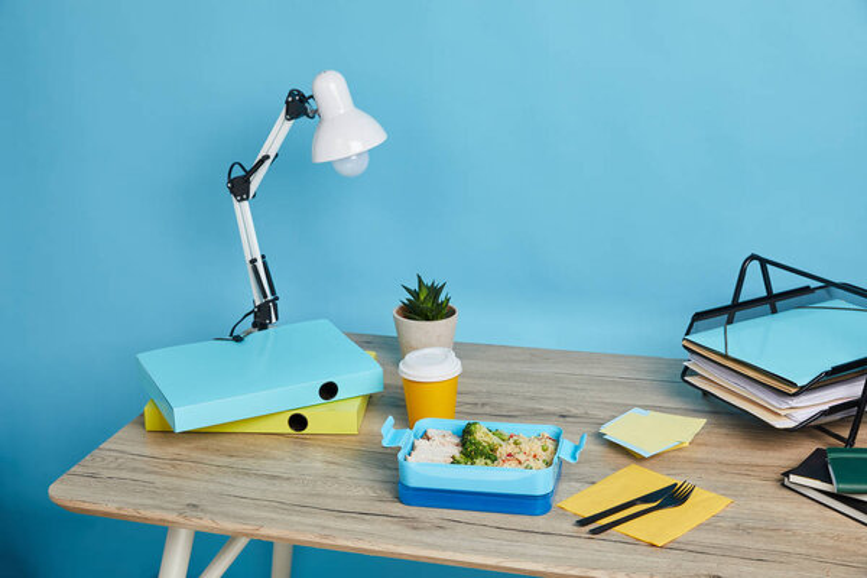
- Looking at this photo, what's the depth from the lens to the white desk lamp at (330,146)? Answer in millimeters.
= 1835
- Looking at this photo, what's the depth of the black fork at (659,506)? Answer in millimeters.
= 1587
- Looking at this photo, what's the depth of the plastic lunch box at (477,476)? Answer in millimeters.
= 1574
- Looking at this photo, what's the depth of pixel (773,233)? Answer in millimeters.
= 2134
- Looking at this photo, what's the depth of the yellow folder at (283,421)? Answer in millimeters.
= 1803
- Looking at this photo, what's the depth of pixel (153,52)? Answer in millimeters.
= 2340
